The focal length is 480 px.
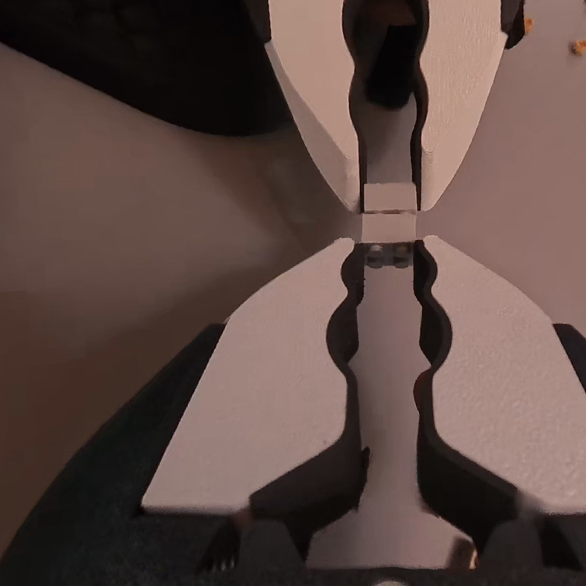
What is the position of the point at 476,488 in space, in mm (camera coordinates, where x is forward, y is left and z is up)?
(64, -26, -27)

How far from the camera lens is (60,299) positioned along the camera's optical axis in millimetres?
206

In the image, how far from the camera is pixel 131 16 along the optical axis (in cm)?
21.7

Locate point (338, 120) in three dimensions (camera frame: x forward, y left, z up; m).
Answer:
(0.138, -0.015, 0.051)

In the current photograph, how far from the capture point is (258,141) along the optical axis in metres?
0.220

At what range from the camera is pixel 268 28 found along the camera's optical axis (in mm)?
137

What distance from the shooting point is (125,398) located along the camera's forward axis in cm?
19.5

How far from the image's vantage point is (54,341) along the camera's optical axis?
0.202 metres

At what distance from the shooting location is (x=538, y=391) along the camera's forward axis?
74 mm

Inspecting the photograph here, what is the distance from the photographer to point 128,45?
214mm

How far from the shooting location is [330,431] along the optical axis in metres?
0.074
